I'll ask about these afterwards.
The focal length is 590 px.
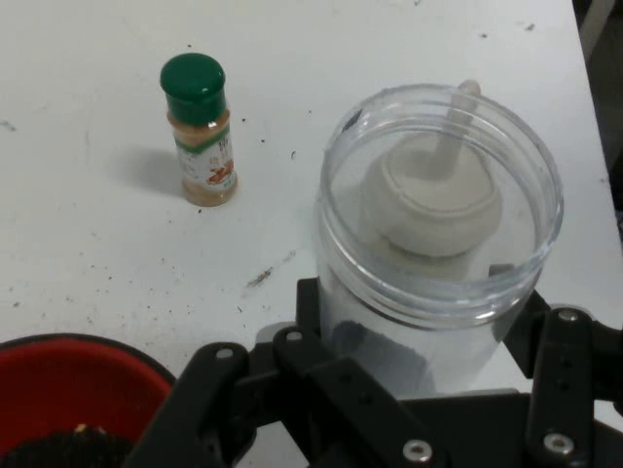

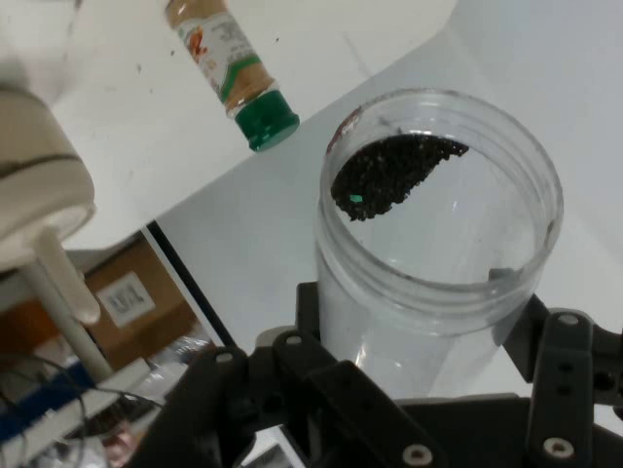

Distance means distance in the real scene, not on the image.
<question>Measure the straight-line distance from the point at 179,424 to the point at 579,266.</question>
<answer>Approximately 39.1 inches.</answer>
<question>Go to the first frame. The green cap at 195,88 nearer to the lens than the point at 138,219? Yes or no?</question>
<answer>yes</answer>
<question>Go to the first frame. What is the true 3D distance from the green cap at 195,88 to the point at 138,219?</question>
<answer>I get 4.4 inches.</answer>
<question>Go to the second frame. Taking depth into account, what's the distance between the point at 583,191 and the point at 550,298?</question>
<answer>7.3 inches or so.</answer>
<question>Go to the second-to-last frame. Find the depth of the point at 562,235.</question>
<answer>16.0 inches.</answer>
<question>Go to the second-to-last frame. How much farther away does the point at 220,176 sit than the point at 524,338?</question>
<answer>Something like 8.9 inches.</answer>
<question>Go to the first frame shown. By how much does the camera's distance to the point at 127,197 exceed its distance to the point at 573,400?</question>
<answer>11.7 inches, approximately.</answer>
